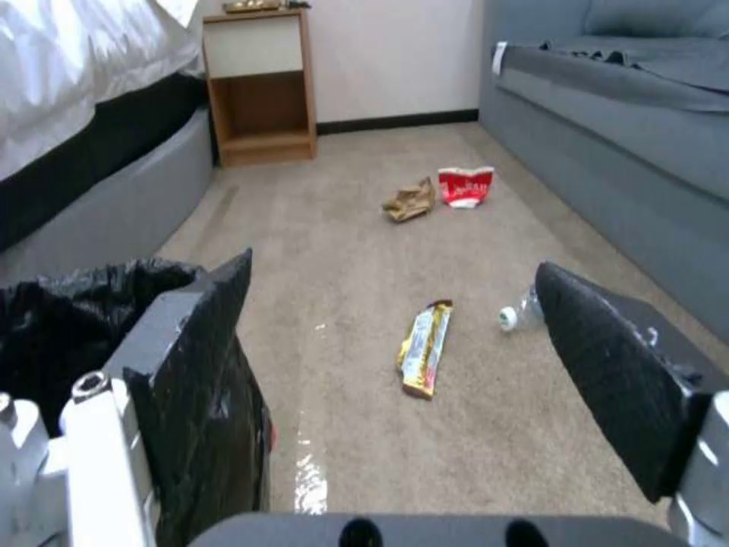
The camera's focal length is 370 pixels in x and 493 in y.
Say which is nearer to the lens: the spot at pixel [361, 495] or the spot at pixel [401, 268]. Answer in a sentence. Comparing how far the spot at pixel [361, 495] and the spot at pixel [401, 268] are from the camera, the nearer is the spot at pixel [361, 495].
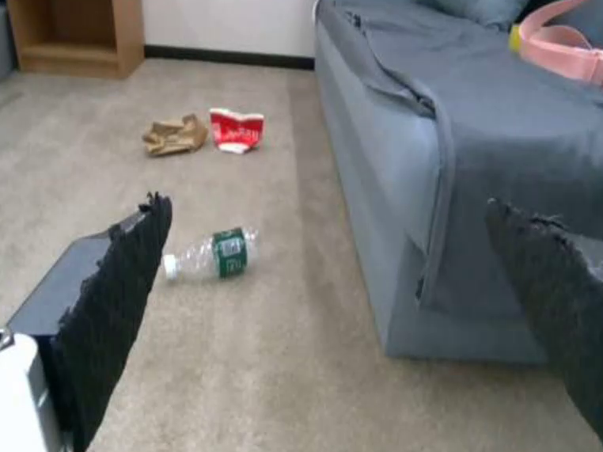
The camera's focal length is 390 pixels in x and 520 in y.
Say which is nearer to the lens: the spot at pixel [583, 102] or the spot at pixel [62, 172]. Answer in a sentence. Comparing how far the spot at pixel [583, 102] and the spot at pixel [62, 172] are from the camera, the nearer is the spot at pixel [583, 102].
